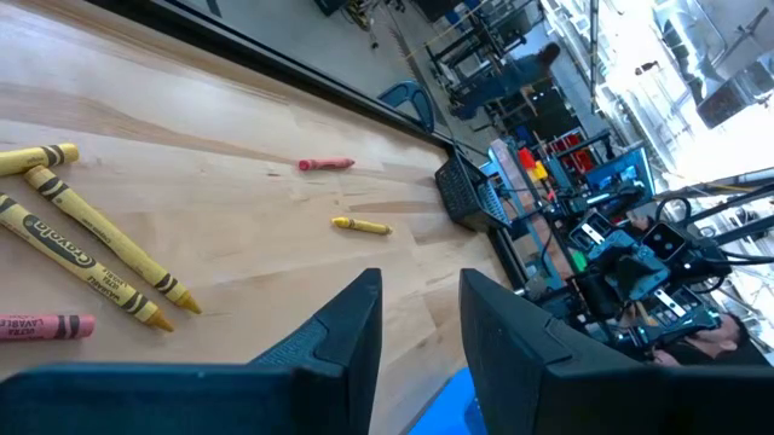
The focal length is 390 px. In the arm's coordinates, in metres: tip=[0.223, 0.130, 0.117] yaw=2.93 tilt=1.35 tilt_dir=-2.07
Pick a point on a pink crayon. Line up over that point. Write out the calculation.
Pink crayon: at (19, 326)
Going straight down, the gripper lands at: (163, 416)
Gap right in the image ≈ -0.063 m
Gap up in the image ≈ 0.009 m
Image right, in the arm's axes = (cos(yaw), sin(yaw)) = (cos(2.93), sin(2.93)) = (-0.978, 0.210)
Image up, in the arm's axes = (-sin(yaw), cos(yaw)) = (-0.210, -0.978)
Move = gap right × image right + gap up × image up = -0.063 × (-0.978, 0.210) + 0.009 × (-0.210, -0.978) = (0.060, -0.022) m
Target = tip + move = (0.223, 0.130) + (0.060, -0.022) = (0.283, 0.108) m
Length of the move = √(0.060² + (-0.022)²) = 0.064 m
Already lined up (within 0.02 m)? 0.064 ≥ 0.02, so no
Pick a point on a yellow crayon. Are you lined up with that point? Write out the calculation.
Yellow crayon: at (44, 180)
Going straight down, the gripper lands at: (163, 416)
Gap right in the image ≈ -0.092 m
Gap up in the image ≈ 0.065 m
Image right, in the arm's axes = (cos(yaw), sin(yaw)) = (cos(2.93), sin(2.93)) = (-0.978, 0.210)
Image up, in the arm's axes = (-sin(yaw), cos(yaw)) = (-0.210, -0.978)
Move = gap right × image right + gap up × image up = -0.092 × (-0.978, 0.210) + 0.065 × (-0.210, -0.978) = (0.076, -0.083) m
Target = tip + move = (0.223, 0.130) + (0.076, -0.083) = (0.299, 0.047) m
Length of the move = √(0.076² + (-0.083)²) = 0.113 m
Lined up (within 0.02 m)? 0.113 ≥ 0.02, so no
